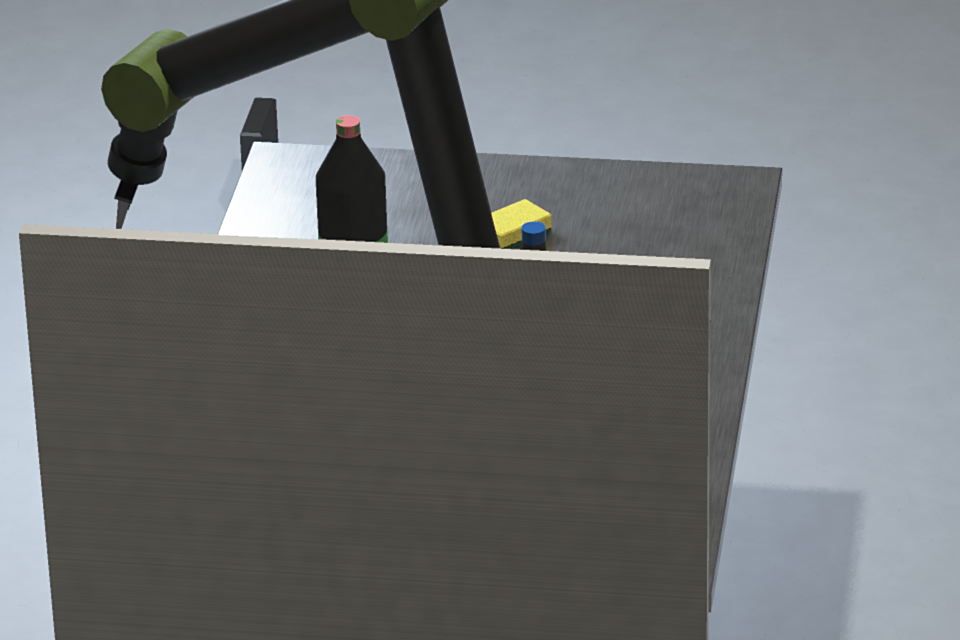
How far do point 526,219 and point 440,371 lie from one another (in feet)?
3.375

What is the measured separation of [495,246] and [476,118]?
7.437 ft

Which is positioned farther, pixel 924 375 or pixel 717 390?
pixel 924 375

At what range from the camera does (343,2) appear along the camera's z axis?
16.711 feet

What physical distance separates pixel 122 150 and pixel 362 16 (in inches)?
17.92

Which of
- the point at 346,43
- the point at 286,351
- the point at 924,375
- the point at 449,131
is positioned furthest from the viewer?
the point at 346,43

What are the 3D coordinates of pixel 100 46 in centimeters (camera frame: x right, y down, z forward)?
(-67.9, -48.9, 772.2)

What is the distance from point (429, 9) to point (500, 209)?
2.405 ft

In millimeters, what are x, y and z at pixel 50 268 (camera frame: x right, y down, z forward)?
(-470, -56, 4727)

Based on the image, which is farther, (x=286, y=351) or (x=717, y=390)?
(x=717, y=390)

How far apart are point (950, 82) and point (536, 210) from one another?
6.401 ft

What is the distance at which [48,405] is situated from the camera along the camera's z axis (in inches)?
189.79

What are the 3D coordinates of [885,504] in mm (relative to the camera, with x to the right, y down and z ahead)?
(601, 273, 6397)

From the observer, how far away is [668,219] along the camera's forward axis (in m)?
5.778

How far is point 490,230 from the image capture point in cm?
519.6

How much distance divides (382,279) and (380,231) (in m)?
0.763

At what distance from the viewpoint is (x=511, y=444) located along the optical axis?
4.761 metres

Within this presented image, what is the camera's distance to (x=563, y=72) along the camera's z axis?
759.8 centimetres

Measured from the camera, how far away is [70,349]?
4778 mm

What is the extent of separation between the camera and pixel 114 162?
5382 mm

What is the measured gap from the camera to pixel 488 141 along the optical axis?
7.386 meters

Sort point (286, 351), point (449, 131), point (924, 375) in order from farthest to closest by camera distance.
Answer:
point (924, 375)
point (449, 131)
point (286, 351)

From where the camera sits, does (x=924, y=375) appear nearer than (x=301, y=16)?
No
